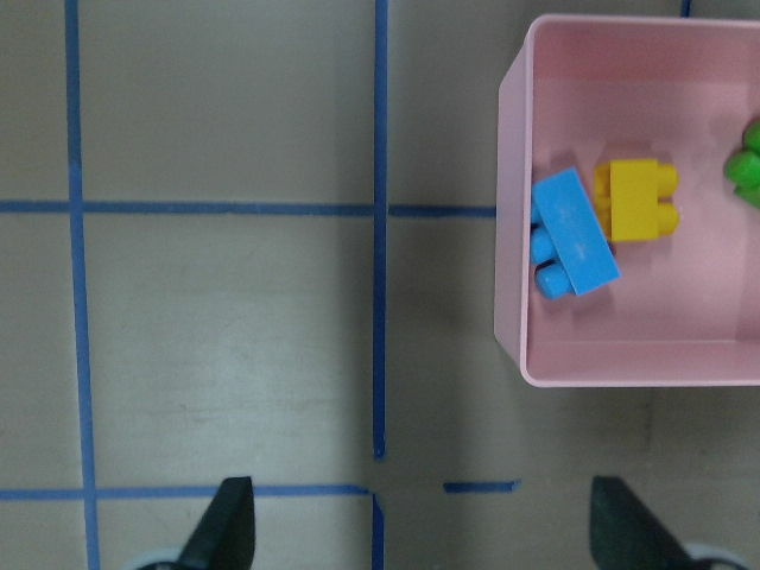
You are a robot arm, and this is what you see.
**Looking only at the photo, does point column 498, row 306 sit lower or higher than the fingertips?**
higher

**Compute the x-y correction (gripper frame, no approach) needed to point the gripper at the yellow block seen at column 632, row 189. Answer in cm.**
right by 17.6, up by 10.2

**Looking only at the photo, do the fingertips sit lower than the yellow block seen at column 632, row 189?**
yes

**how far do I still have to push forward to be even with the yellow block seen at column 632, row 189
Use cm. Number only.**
27.6

